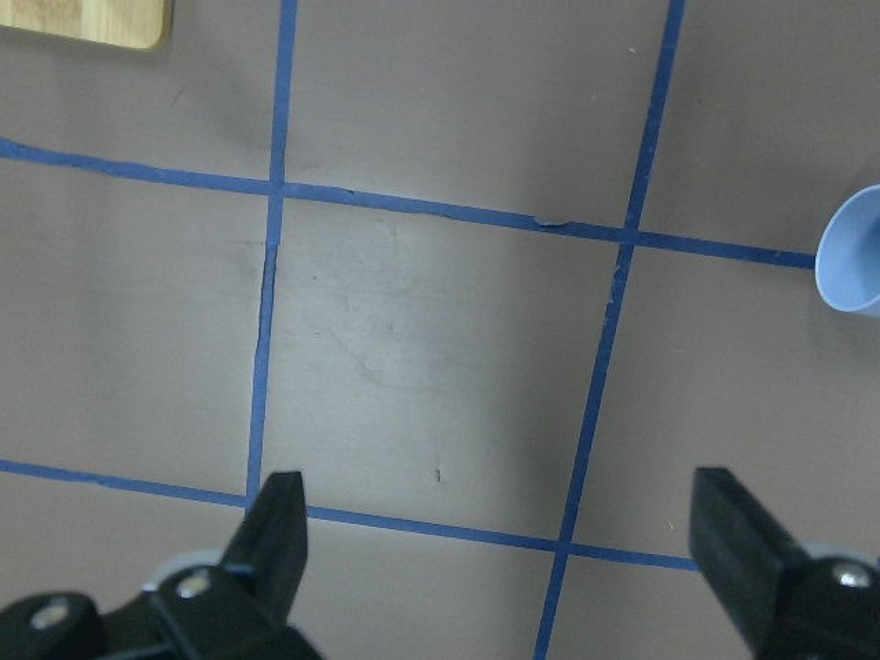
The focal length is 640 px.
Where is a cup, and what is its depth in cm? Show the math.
Location: (847, 257)
Edges: (847, 200), (847, 311)
Size in pixels = 311 - 200 = 111 px
Physical size: about 7.0 cm
Distance from the camera = focal length * physical size / size in pixels = 640 * 7.0 / 111 = 40.4 cm
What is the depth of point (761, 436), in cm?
46.0
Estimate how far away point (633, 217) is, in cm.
42.6
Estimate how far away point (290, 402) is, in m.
0.466
